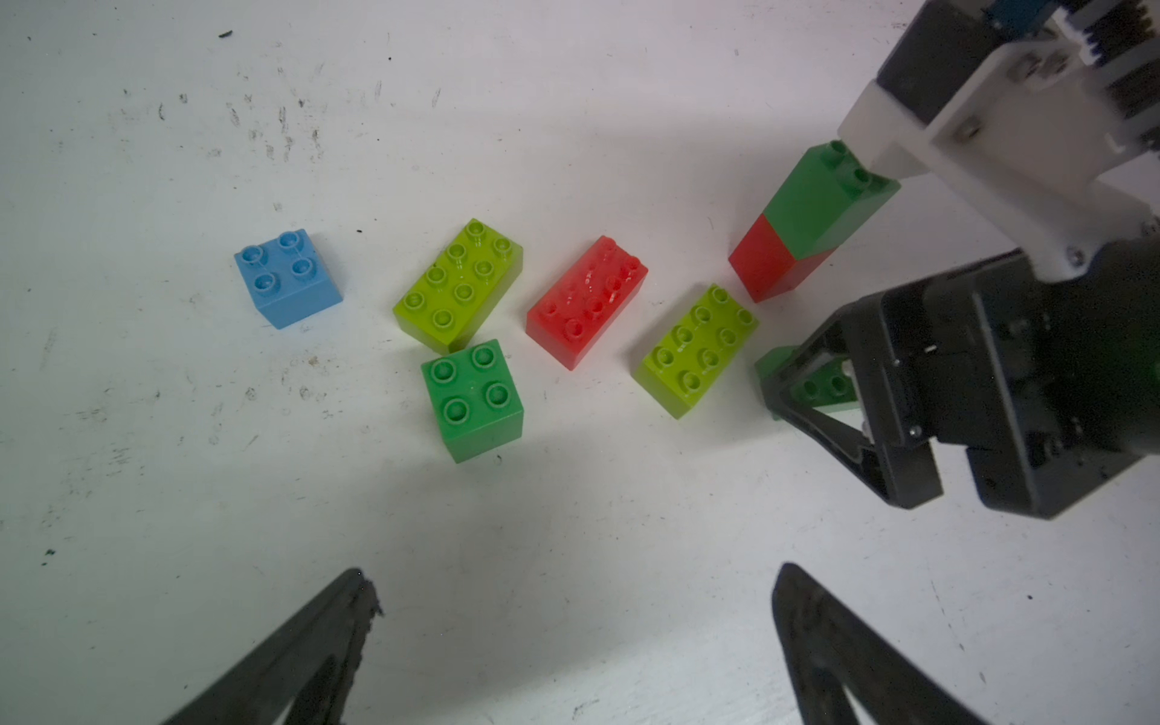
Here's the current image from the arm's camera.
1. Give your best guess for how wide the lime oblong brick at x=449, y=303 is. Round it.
about 0.03 meters
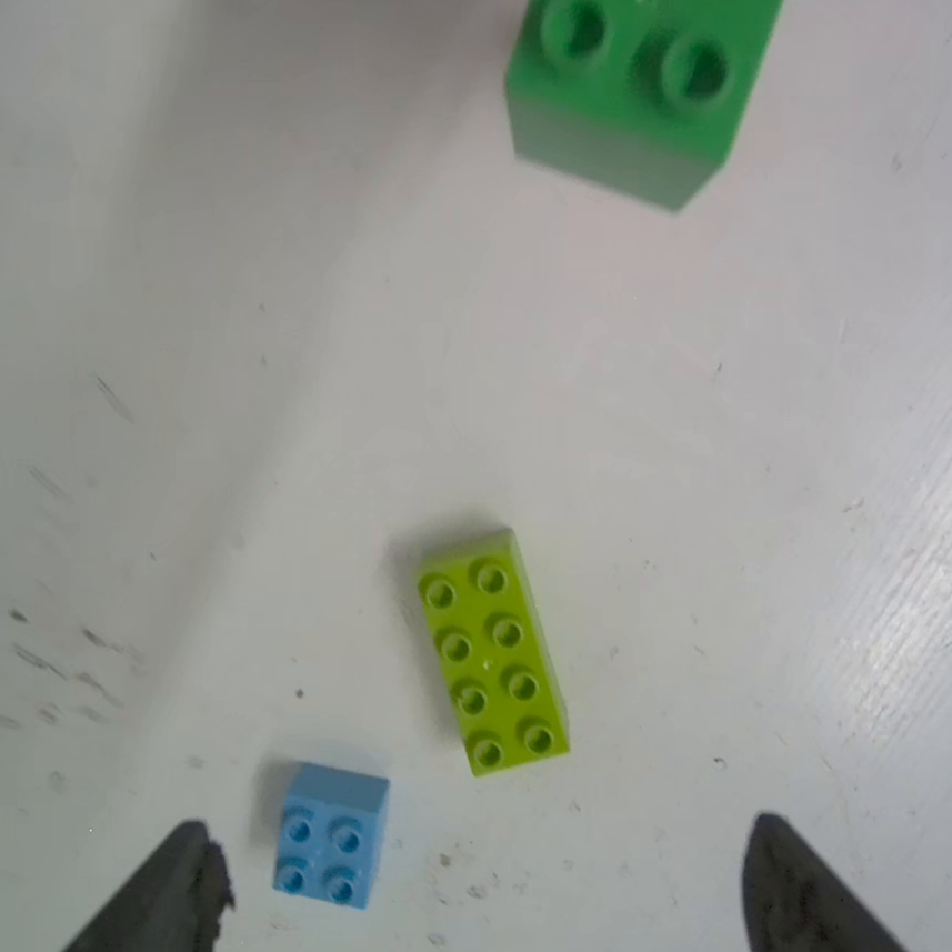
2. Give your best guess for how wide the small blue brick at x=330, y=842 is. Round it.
about 0.03 meters
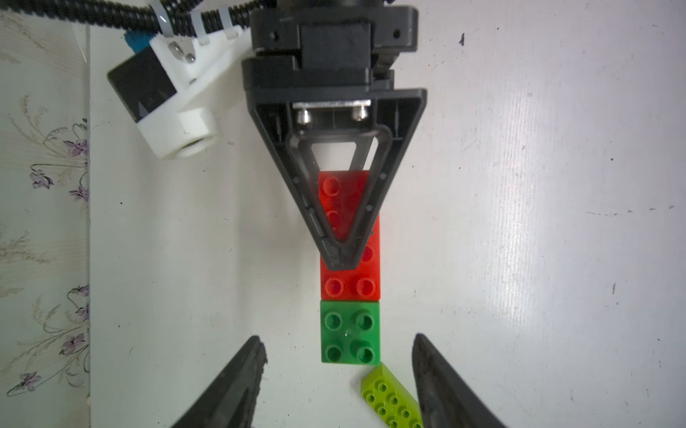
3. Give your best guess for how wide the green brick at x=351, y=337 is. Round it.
about 0.03 meters
